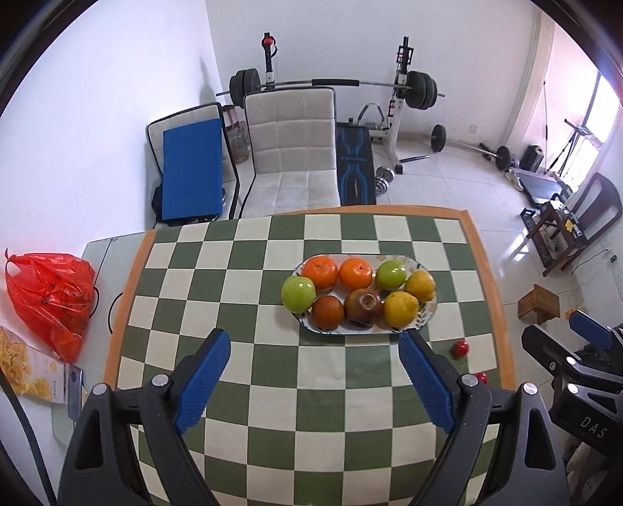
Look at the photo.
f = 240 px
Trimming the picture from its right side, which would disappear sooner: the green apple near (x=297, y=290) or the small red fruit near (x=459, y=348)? the small red fruit
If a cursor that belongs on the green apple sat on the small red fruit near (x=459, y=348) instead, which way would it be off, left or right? right
